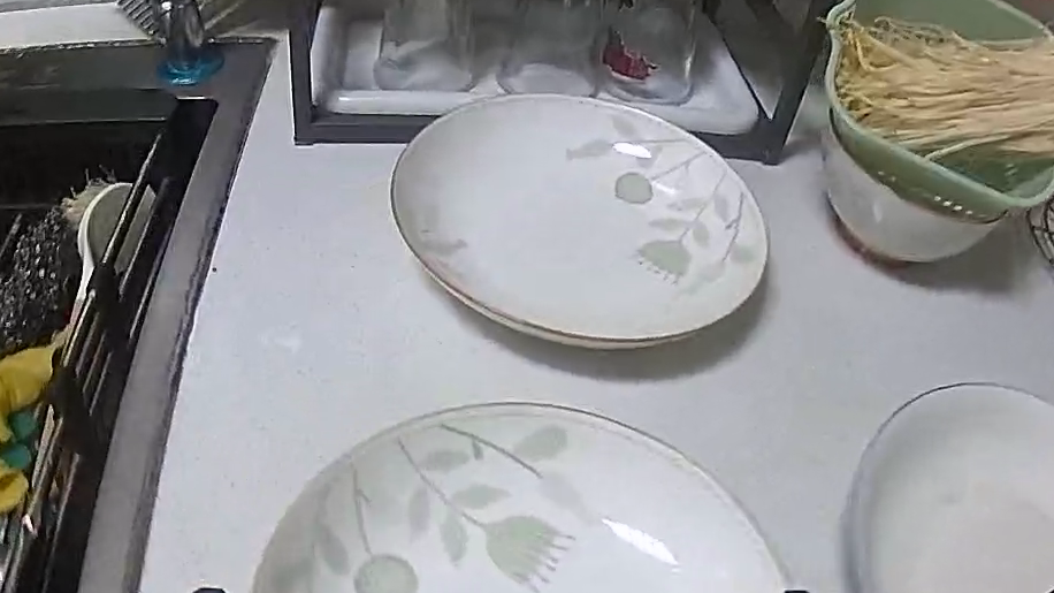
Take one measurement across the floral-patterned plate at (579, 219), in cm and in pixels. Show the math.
Physical size: about 18.5 cm
Opposite edges: (391, 187), (767, 254)
Size in pixels = sqrt((767 - 391)^2 + (254 - 187)^2) = 382 px
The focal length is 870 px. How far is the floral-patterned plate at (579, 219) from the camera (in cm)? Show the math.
Depth = focal length * physical size / size in pixels = 870 * 18.5 / 382 = 42.1 cm
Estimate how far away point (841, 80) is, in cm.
40.2
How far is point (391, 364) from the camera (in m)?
0.379
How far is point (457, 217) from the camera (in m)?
0.431
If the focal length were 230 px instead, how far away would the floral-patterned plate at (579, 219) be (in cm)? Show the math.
Depth = focal length * physical size / size in pixels = 230 * 18.5 / 382 = 11.1 cm
